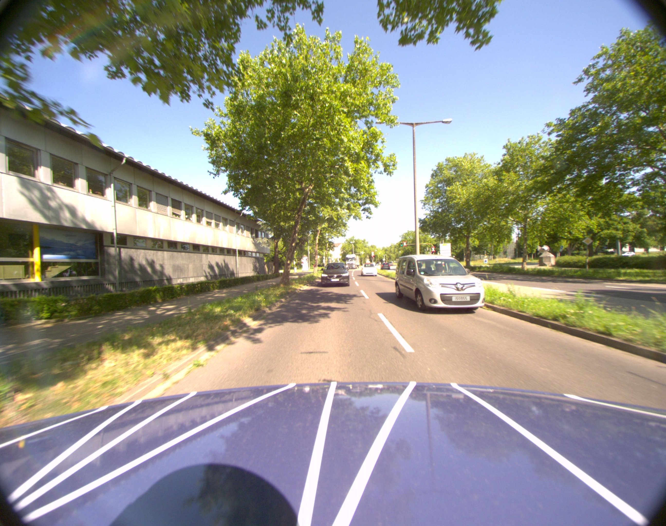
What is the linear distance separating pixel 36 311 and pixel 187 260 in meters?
14.0

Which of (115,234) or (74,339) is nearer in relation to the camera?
(74,339)

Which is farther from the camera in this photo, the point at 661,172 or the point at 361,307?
the point at 661,172

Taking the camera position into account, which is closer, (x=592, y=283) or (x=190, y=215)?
(x=592, y=283)

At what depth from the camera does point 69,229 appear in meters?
11.8

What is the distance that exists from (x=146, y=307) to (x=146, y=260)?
8145 millimetres

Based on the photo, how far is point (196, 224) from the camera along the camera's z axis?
21.7 meters

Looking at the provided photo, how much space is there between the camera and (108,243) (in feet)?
46.7

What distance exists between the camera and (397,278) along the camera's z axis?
9.72 metres

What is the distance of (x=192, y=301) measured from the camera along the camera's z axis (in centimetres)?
1232

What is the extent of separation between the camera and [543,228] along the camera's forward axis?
2577 cm

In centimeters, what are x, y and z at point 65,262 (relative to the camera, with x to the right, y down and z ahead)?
(-1403, -19, 1221)

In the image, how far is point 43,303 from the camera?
25.4ft

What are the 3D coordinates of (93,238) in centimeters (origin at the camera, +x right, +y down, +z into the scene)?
(-1405, -160, 1365)

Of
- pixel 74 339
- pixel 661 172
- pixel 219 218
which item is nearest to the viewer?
pixel 74 339

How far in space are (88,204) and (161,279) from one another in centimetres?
684

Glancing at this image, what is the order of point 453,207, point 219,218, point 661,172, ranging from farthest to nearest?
point 453,207
point 219,218
point 661,172

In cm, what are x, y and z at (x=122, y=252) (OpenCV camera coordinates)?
(-1358, -83, 1501)

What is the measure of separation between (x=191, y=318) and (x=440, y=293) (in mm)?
7873

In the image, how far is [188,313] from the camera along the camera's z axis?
912cm

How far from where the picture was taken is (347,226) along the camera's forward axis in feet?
128

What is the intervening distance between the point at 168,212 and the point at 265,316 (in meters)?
16.3

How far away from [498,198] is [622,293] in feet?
52.1
